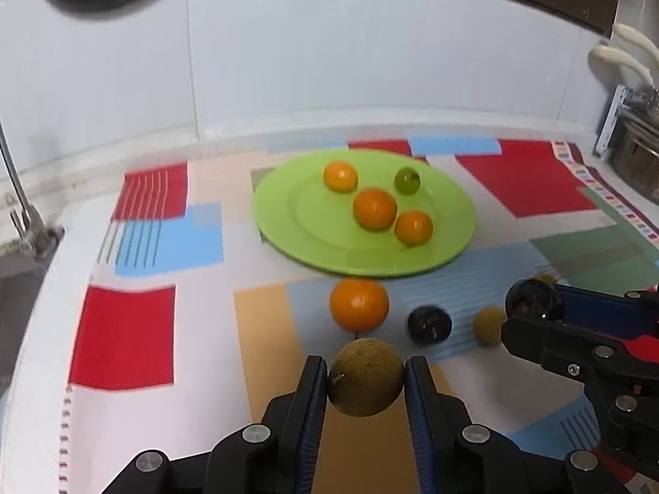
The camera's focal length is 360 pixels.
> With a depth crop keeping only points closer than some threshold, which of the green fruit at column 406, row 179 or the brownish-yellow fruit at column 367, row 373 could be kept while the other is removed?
the brownish-yellow fruit
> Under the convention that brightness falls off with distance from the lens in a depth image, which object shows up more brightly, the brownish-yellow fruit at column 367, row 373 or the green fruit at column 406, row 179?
the brownish-yellow fruit
